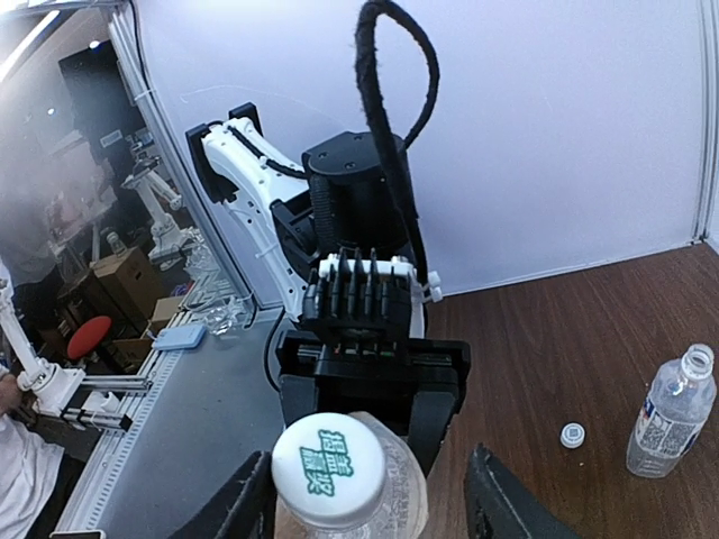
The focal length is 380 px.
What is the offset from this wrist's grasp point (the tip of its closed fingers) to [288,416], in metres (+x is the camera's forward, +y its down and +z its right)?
(0.072, 0.014, -0.037)

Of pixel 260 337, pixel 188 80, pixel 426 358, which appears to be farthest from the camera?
pixel 260 337

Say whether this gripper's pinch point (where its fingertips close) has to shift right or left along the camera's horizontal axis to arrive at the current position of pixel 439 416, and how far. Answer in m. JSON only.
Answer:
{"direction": "right", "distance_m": 0.032}

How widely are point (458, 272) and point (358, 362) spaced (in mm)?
580

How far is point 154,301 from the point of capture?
2.615 metres

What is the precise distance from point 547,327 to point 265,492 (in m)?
0.571

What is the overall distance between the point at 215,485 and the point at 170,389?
293 millimetres

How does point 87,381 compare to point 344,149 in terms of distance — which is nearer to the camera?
point 344,149

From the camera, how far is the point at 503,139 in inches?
22.64

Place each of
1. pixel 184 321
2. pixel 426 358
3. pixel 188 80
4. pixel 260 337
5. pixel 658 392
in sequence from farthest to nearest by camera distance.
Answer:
pixel 184 321 > pixel 260 337 > pixel 188 80 > pixel 658 392 > pixel 426 358

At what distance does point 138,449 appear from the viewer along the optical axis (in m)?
0.578

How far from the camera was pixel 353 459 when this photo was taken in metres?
0.085

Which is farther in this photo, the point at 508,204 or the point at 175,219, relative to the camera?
the point at 175,219

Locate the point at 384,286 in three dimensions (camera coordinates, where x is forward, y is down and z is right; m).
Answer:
(0.129, 0.007, 0.007)

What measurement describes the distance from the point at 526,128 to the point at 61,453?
1.232m

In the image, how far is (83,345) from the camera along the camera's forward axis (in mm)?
1619

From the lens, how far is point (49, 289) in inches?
83.21

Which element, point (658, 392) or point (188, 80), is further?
point (188, 80)

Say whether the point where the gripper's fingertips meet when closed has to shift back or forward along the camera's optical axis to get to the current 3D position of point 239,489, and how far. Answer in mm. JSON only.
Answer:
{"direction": "back", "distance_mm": 22}

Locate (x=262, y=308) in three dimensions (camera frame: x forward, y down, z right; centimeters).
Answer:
(83.7, 9.3, -23.1)

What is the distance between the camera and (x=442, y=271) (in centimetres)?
72.8

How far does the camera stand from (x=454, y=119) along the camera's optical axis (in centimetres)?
56.7

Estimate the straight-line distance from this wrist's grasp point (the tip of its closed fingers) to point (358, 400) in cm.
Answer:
9.0

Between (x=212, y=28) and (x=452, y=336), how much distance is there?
64.7cm

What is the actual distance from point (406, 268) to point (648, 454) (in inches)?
14.75

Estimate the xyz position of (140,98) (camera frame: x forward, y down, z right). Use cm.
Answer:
(56.3, -30.6, -40.6)

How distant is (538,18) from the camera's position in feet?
1.491
